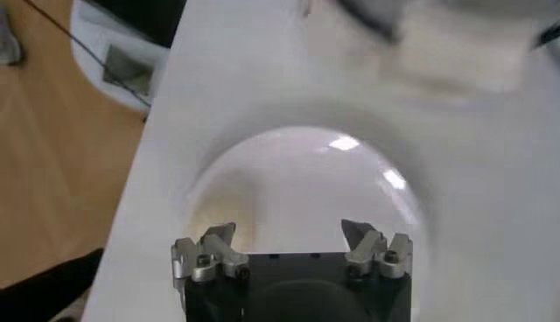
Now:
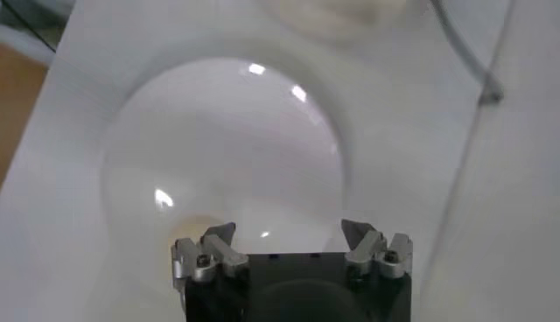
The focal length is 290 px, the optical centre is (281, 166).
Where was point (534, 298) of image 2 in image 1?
out of view
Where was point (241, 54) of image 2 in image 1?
[310, 117]
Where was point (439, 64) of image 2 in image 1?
[548, 106]
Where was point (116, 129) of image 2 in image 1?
[194, 201]
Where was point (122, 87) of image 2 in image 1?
[199, 158]
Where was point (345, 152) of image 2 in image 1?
[428, 216]
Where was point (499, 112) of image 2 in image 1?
out of view
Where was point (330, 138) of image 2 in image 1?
[410, 204]
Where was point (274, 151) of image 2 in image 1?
[347, 217]
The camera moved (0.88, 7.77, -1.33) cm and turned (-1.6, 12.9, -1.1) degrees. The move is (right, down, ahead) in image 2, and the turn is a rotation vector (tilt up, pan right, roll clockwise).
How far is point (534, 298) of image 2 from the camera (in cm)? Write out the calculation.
In image 1: out of view, so can't triangulate
Estimated depth ≈ 49.0 cm
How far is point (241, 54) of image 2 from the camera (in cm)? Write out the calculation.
In image 1: (310, 117)
Lens distortion: small
Without the rotation = (310, 117) rotated by (1.6, -12.9, 1.1) degrees = (245, 108)
Shift in y = 108 - 54 = 54 px
Pixels from centre = 108 - 166 = -58 px
Depth = (focal length · move down - pixels from centre · move ahead) / shift = (290 · 7.77 - (-58) · (-1.33)) / 54 = (2253.3 - 77.14) / 54 = 2176.16 / 54 = 40.3 cm
